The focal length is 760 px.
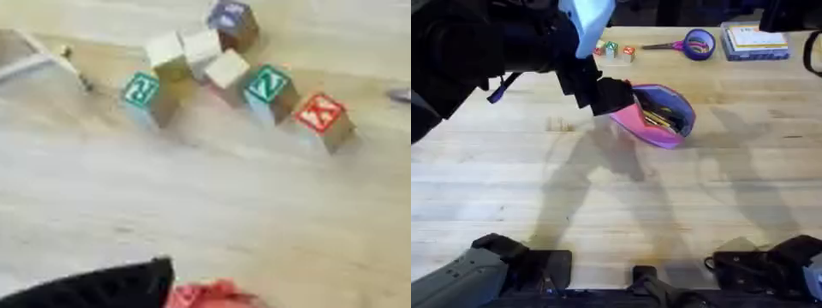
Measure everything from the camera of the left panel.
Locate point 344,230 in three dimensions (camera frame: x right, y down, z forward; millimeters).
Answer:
(102, 57, 550)

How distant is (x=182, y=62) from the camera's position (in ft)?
2.14

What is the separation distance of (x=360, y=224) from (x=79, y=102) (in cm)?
28.4

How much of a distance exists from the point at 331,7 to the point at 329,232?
0.22 meters

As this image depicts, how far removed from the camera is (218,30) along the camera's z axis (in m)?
0.65

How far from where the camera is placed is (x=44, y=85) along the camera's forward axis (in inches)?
28.38

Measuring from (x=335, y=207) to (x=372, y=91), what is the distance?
0.354 feet

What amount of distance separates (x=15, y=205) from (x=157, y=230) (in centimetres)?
13.2

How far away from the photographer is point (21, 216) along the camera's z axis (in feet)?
2.13

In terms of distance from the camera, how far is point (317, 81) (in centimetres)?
62.9

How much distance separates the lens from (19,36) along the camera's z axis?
764 millimetres

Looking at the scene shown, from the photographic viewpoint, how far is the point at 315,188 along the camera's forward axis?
0.58 metres

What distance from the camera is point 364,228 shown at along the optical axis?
545 millimetres

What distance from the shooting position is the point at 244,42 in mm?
666

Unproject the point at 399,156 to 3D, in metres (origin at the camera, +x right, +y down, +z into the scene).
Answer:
(0.149, 0.001, 0.568)

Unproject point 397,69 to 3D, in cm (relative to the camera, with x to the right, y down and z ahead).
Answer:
(15.8, -7.0, 61.1)

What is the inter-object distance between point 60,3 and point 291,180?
0.32 metres
